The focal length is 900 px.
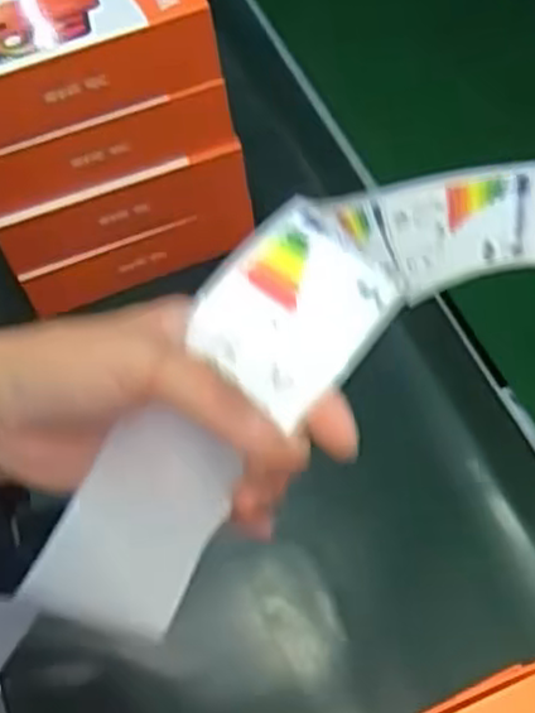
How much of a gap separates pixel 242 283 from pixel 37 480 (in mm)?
98

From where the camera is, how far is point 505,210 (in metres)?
0.48

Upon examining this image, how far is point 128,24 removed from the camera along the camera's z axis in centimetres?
55.2

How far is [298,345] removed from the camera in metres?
0.31

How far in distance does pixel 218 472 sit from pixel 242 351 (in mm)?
51

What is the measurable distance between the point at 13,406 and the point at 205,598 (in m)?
0.34

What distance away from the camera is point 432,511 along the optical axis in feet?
2.03

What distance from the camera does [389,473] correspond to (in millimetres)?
629

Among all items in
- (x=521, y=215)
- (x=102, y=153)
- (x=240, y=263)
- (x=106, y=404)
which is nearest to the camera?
(x=106, y=404)

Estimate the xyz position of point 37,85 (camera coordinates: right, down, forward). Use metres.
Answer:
(-0.141, -0.165, 0.554)

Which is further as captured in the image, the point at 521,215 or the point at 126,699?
the point at 126,699

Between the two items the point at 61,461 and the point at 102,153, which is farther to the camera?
the point at 102,153

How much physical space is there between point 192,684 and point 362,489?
0.575 ft

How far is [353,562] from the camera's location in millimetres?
621

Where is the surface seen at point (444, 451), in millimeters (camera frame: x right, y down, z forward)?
(122, 66, 624)

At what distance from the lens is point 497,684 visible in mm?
286

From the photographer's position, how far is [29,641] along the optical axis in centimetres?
57.5

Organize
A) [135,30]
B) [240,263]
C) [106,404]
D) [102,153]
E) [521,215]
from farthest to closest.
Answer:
[102,153]
[135,30]
[521,215]
[240,263]
[106,404]

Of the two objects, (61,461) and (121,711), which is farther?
(121,711)

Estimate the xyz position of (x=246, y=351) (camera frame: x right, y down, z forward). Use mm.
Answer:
(-7, -1, 308)

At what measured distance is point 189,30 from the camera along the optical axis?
56.6 cm

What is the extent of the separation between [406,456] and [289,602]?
0.13m

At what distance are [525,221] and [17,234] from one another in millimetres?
351
